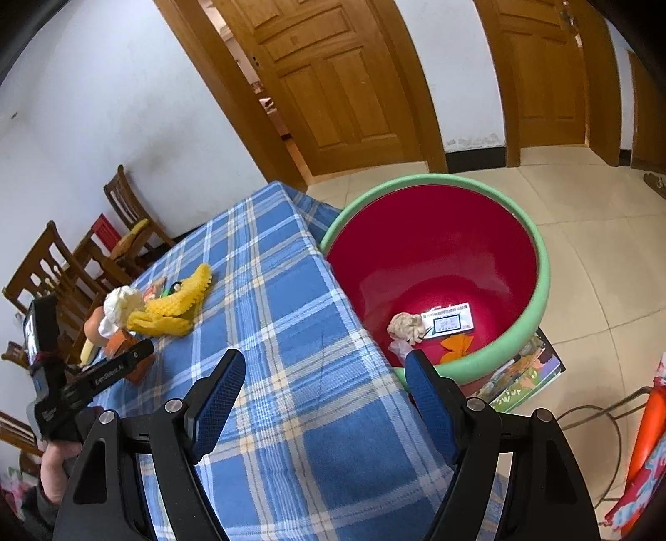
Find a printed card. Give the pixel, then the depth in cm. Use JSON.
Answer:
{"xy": [448, 321], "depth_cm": 39.8}

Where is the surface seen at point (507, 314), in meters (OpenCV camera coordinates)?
(0.254, 0.042, 0.298)

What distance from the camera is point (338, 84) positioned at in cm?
110.5

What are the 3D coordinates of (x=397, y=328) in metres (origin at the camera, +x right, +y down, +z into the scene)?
(0.116, 0.073, 0.414)

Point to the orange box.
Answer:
(125, 346)

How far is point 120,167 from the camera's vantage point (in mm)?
1230

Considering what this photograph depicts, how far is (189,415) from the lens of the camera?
6.6 cm

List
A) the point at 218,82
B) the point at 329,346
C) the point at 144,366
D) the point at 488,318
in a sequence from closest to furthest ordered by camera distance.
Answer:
1. the point at 329,346
2. the point at 144,366
3. the point at 488,318
4. the point at 218,82

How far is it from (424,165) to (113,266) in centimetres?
187.7

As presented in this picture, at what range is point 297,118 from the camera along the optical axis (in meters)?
1.364

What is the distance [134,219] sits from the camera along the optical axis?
5.060 ft

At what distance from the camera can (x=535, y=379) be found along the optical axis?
0.292 metres

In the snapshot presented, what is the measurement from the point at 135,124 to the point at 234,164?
80.0cm

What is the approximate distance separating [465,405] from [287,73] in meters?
1.662

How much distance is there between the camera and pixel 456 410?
0.069 m

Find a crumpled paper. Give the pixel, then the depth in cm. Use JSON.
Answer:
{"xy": [406, 327], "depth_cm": 40.9}

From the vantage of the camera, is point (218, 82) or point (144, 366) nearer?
point (144, 366)

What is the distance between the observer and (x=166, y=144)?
3.921 ft

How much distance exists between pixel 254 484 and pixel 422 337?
350 mm

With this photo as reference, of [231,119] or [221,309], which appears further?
[231,119]
